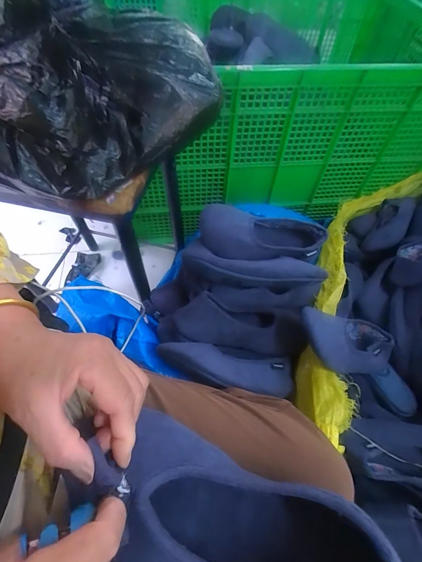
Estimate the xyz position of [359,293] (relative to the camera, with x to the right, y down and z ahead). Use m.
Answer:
(0.361, 0.030, 0.700)

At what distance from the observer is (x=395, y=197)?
0.94 metres

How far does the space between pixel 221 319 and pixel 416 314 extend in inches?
18.44

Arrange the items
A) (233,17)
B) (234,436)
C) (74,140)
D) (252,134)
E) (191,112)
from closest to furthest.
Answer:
(234,436)
(74,140)
(191,112)
(252,134)
(233,17)

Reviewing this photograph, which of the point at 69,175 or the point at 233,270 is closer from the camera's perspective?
the point at 69,175

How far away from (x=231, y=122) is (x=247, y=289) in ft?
1.49

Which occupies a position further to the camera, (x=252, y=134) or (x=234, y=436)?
(x=252, y=134)

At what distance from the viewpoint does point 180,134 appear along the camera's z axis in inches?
16.80

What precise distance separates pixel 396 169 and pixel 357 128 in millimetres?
232

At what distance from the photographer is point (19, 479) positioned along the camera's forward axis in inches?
8.30

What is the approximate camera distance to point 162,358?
43.2 centimetres

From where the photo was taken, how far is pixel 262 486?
20.4cm

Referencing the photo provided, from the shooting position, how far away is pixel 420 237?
0.76m

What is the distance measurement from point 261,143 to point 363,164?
0.34 m

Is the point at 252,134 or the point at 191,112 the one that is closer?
the point at 191,112

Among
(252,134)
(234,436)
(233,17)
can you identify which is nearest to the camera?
(234,436)

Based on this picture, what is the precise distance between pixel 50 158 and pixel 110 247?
2.376 ft

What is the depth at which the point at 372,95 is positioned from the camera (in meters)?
0.70

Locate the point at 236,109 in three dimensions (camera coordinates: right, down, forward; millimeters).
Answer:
(60, -405, 679)

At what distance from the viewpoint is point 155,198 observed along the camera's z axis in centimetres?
86.8

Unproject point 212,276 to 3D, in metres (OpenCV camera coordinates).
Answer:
(0.002, -0.008, 0.490)

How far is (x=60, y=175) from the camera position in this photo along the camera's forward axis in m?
0.33

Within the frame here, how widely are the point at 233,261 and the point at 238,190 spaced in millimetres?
515
